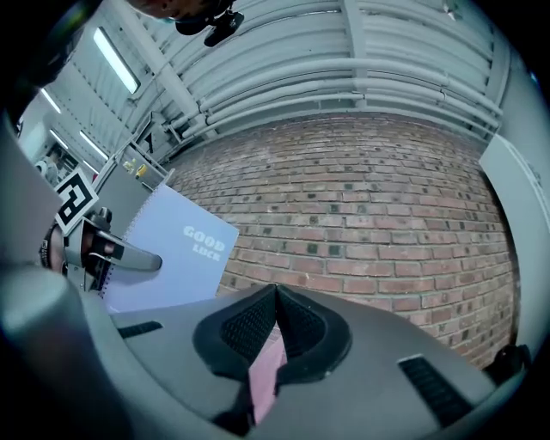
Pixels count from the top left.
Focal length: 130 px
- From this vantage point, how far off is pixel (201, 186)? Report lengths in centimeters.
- approx. 93.3cm
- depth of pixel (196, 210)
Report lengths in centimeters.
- approx. 21.2cm
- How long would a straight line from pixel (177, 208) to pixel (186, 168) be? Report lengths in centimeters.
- approx. 149.9cm
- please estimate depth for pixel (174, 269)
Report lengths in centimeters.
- approx. 17.6cm
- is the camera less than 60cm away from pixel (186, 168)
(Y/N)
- N
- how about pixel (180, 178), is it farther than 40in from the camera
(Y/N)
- Y
